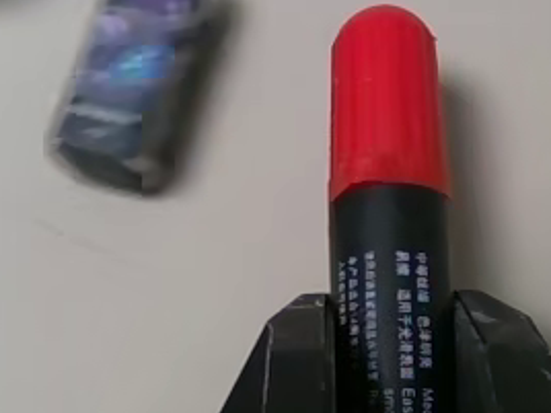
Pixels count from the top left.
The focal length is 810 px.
If I drew a straight line from the point at x=140, y=9 to the point at x=471, y=99, how long would it be? Use centimeters. Roughly is fine. -> 6 centimetres
How far does the camera sit from the marker at x=385, y=194? Use centimeters. Roughly is fine. -> 11 centimetres
Calculate the distance from the point at x=216, y=239 to the marker at x=385, y=194. Use centimeters. Roughly is fine. -> 4 centimetres
